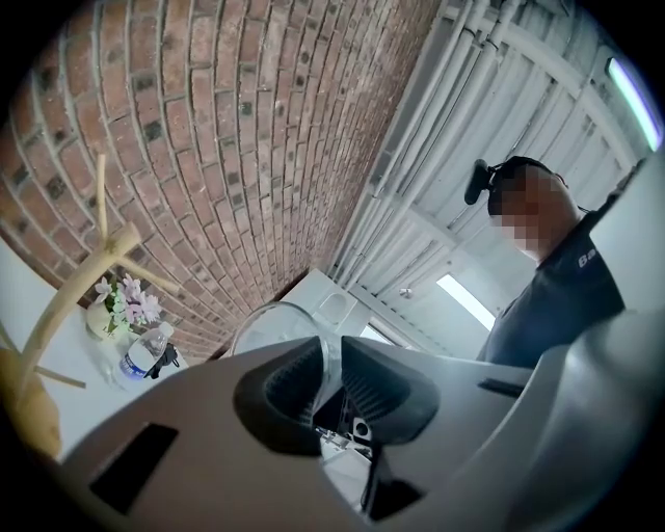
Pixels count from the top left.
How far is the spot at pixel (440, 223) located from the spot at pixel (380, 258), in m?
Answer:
~1.09 meters.
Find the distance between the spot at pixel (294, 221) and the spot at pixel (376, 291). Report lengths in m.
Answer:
~2.61 meters.
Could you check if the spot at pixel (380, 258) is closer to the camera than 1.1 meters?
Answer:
No.
